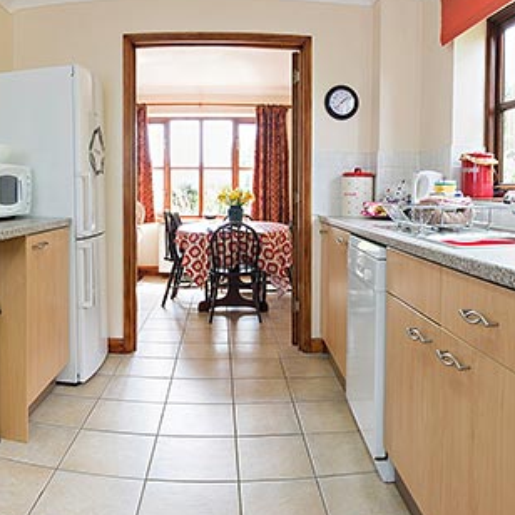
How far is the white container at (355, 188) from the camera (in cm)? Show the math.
Endpoints: (357, 167), (357, 216)
Physical size ≈ 31.0 cm
Size in the image = 216 - 167 = 49 px
Focal length ≈ 480 px
Distance from the camera = focal length · physical size / size in the image = 480 · 31.0 / 49 = 303.7 cm
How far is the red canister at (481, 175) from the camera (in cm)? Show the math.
Endpoints: (478, 150), (478, 199)
Physical size ≈ 24.4 cm
Size in the image = 199 - 150 = 49 px
Distance from the camera = focal length · physical size / size in the image = 480 · 24.4 / 49 = 239.0 cm
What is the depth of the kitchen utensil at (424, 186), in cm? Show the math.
Endpoints: (420, 170), (420, 202)
Physical size ≈ 16.0 cm
Size in the image = 202 - 170 = 32 px
Distance from the camera = focal length · physical size / size in the image = 480 · 16.0 / 32 = 240.0 cm
